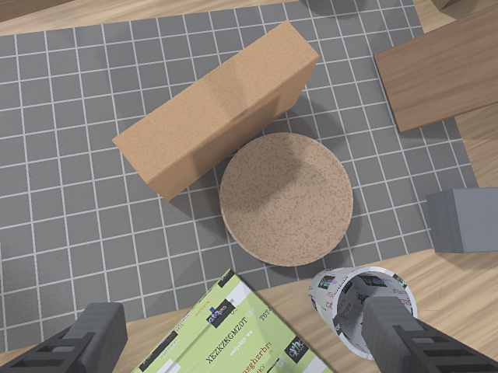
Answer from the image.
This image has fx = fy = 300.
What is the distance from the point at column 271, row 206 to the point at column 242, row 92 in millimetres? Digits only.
91
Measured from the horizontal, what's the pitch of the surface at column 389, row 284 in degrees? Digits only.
85
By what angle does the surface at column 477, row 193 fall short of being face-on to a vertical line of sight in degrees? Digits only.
2
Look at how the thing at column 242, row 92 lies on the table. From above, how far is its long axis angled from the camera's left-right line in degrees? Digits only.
40
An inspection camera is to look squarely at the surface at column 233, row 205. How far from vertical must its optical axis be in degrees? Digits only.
41
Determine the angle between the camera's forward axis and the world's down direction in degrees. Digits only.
12
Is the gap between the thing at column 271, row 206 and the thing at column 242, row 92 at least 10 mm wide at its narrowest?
No
